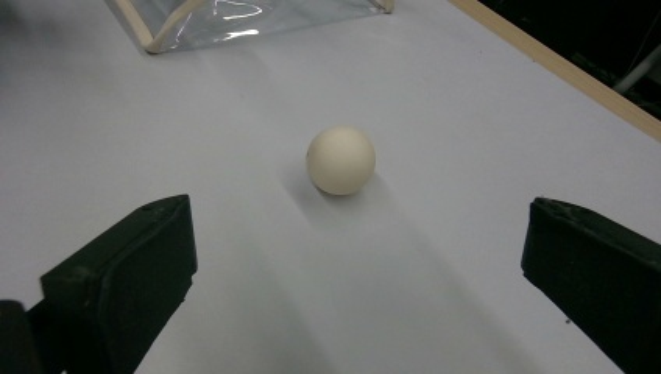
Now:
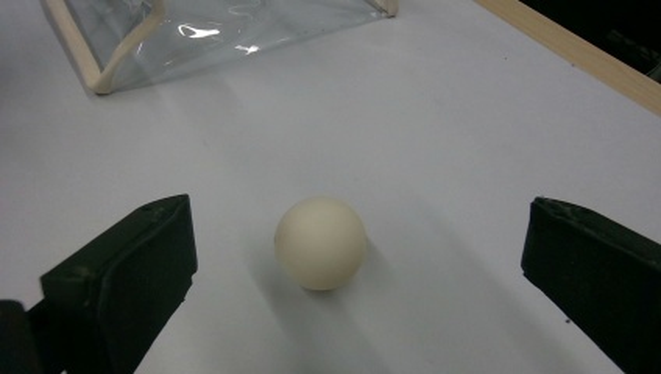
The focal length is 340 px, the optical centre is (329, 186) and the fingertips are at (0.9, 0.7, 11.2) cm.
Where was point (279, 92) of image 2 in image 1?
[299, 63]
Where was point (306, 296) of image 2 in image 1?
[323, 200]
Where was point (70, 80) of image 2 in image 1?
[125, 40]
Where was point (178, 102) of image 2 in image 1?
[216, 64]
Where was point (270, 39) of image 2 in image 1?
[289, 22]
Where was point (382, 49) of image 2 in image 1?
[381, 37]
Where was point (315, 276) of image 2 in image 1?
[334, 180]
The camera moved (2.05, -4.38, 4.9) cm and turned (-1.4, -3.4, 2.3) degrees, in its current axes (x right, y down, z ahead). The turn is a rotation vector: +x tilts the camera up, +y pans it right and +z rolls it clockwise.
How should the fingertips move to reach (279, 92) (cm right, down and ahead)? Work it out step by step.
In image 1: (299, 63)
Lens distortion: small
Corrected for the turn = (299, 63) rotated by (1.4, 3.4, -2.3) degrees = (314, 55)
Parallax in y = 55 - 92 = -37 px
Pixels from centre = 55 - 186 = -131 px
Depth = (focal length * move down - pixels from centre * move ahead) / parallax = (340 * (-4.38) - (-131) * 4.9) / (-37) = (-1489.2 - (-641.9)) / (-37) = -847.3 / (-37) = 22.9 cm
Right of the camera = (x - centre x) * depth / focal length = (279 - 329) * 22.9 / 340 = -3.4 cm
Down from the camera = (y - centre y) * depth / focal length = (92 - 186) * 22.9 / 340 = -6.3 cm
Offset = (right, down, depth) - fingertips = (-3.4, -6.3, 22.9) - (0.9, 0.7, 11.2) = (-4.3, -7.0, 11.7) cm
Would the fingertips close on that exact spot? no
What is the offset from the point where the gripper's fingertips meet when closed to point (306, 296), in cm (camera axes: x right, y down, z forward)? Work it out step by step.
In image 1: (323, 200)
Lens distortion: small
Corrected for the turn = (323, 200) rotated by (1.4, 3.4, -2.3) degrees = (344, 192)
Parallax in y = 192 - 296 = -104 px
Pixels from centre = 192 - 186 = 6 px
Depth = (focal length * move down - pixels from centre * move ahead) / parallax = (340 * (-4.38) - 6 * 4.9) / (-104) = (-1489.2 - 29.4) / (-104) = -1518.6 / (-104) = 14.6 cm
Right of the camera = (x - centre x) * depth / focal length = (306 - 329) * 14.6 / 340 = -1.0 cm
Down from the camera = (y - centre y) * depth / focal length = (296 - 186) * 14.6 / 340 = 4.7 cm
Offset = (right, down, depth) - fingertips = (-1.0, 4.7, 14.6) - (0.9, 0.7, 11.2) = (-1.9, 4.0, 3.4) cm
Would the fingertips close on that exact spot? no
